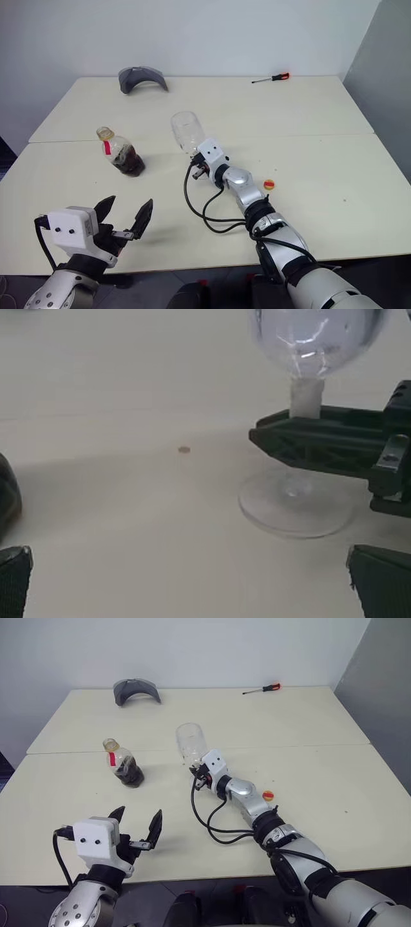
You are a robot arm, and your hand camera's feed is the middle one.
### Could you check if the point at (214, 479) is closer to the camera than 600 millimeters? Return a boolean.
true

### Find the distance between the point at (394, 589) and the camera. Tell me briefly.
The point at (394, 589) sits 3.4 inches from the camera.

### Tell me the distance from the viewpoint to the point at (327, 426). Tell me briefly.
The estimated depth of the point at (327, 426) from the camera is 10.2 inches.

